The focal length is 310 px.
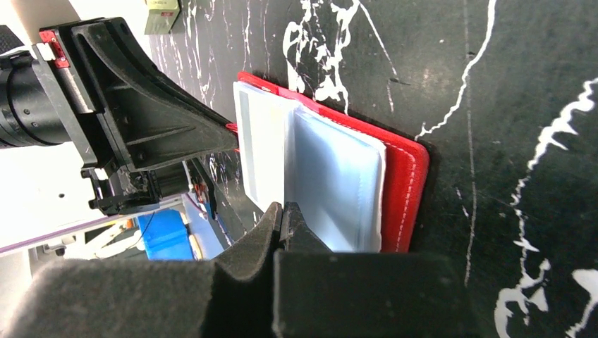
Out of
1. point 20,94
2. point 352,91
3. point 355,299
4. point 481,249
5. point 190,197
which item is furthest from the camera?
point 190,197

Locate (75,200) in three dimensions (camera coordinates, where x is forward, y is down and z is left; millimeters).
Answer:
(422, 39, 312)

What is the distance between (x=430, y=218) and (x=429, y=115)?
0.123 feet

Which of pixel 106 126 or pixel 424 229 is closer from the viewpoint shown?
pixel 424 229

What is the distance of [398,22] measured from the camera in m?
0.100

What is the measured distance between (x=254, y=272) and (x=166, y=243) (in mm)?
870

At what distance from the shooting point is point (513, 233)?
0.086 metres

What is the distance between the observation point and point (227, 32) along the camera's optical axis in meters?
0.233

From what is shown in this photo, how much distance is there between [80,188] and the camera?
1.394 feet

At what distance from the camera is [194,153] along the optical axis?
235mm

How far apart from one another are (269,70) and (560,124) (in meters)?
0.151

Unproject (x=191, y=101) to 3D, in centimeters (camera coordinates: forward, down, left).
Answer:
(23.1, -5.4, 8.2)

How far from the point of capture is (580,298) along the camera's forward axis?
0.076m

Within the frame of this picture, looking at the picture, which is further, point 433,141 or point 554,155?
point 433,141

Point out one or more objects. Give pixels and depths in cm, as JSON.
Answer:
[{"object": "red cover", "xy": [405, 187], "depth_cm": 11.1}]

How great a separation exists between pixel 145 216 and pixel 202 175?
19.96 inches

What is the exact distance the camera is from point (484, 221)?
0.092 meters

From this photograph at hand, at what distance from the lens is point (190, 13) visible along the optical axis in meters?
0.303
